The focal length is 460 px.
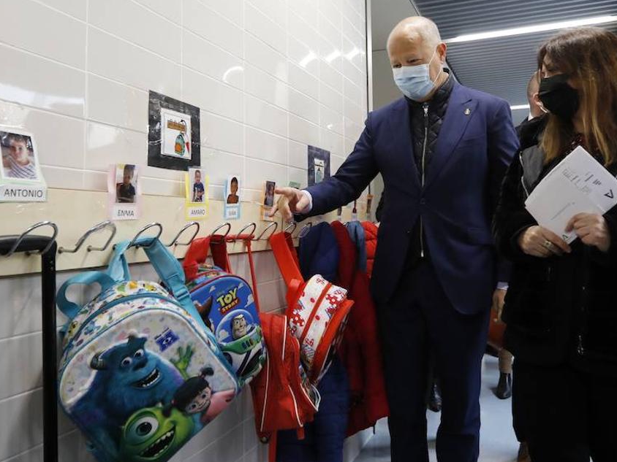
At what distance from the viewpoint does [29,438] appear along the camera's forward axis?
33.8 inches

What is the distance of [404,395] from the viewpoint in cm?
152

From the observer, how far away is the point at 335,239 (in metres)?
1.68

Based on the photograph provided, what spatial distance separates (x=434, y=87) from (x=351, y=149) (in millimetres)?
803

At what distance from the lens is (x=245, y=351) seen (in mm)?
1064

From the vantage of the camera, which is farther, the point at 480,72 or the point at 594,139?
the point at 480,72

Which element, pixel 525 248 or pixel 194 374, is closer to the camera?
pixel 194 374

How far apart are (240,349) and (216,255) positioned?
0.29m

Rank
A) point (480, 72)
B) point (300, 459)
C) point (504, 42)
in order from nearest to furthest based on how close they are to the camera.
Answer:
point (300, 459) < point (504, 42) < point (480, 72)

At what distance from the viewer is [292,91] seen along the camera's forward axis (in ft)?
5.74

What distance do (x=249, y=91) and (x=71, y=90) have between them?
0.62 m

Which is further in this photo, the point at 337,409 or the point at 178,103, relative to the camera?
the point at 337,409

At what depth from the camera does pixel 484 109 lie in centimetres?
149

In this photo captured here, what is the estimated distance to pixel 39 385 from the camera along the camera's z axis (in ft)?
2.89

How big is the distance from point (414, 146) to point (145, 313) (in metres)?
1.09

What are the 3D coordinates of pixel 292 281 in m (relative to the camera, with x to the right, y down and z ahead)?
(-0.04, 0.16, 1.43)

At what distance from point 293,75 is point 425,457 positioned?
1.47 m

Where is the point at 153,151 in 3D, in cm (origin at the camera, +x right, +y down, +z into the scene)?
(-35, -18, 112)

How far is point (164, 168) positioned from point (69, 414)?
579 mm

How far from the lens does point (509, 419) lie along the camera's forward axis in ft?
8.13

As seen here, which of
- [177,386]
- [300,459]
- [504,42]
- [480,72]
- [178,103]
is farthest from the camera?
[480,72]

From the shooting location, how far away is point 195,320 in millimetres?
898

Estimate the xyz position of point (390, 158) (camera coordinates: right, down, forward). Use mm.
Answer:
(292, -251, 1591)
